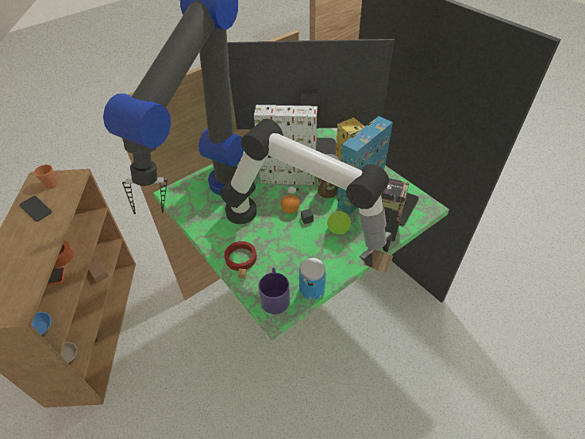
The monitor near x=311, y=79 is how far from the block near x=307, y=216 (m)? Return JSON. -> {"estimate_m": 0.46}
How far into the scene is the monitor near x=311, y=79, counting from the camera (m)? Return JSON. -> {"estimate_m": 1.45}
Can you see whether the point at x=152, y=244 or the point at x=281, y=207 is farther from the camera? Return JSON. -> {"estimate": "point at x=152, y=244"}
